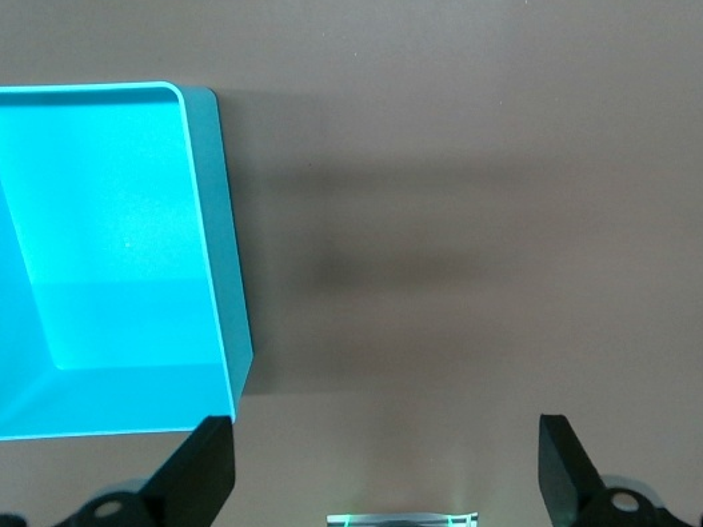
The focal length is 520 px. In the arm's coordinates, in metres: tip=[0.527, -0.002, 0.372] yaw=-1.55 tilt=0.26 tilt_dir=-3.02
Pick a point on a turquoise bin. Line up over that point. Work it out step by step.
Turquoise bin: pixel (218, 250)
Spot straight below the gripper: (398, 162)
Gap right in the picture ≈ -0.168 m
Gap up in the picture ≈ -0.062 m
Picture right, in the arm's axes = (cos(yaw), sin(yaw)) = (cos(-1.55), sin(-1.55)) = (0.021, -1.000)
Picture up, in the arm's axes = (-sin(yaw), cos(yaw)) = (1.000, 0.021)
Move = gap right × picture right + gap up × picture up = -0.168 × (0.021, -1.000) + (-0.062) × (1.000, 0.021) = (-0.066, 0.167) m
Goal = tip + move = (0.527, -0.002) + (-0.066, 0.167) = (0.461, 0.165) m
Distance to move = √((-0.066)² + 0.167²) = 0.180 m
Already lined up (within 0.02 m)? 0.180 ≥ 0.02, so no
